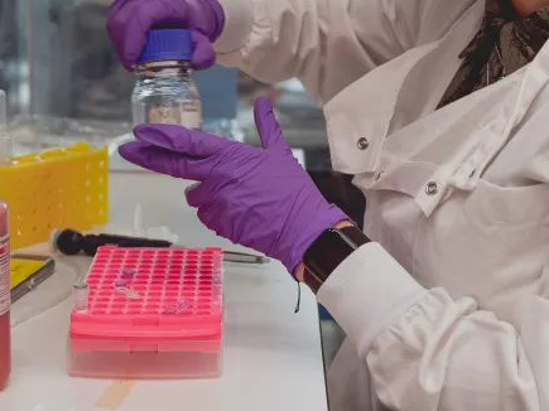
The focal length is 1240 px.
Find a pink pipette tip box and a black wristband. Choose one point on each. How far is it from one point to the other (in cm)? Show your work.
Pink pipette tip box: pixel (149, 315), depth ≈ 94.2 cm
Black wristband: pixel (330, 254), depth ≈ 100.7 cm
Offset across the image ≈ 14.9 cm
Depth offset = 100.7 - 94.2 = 6.5 cm
Straight-line distance = √(offset across the image² + depth offset²) = √(14.9² + 6.5²) = 16.3 cm
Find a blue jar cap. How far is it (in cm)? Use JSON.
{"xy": [167, 46], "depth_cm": 114.9}
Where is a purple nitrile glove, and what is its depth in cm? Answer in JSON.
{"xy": [242, 184], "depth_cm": 104.9}
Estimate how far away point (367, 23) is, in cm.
137.9
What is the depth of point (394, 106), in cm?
120.7
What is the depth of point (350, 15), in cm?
139.2
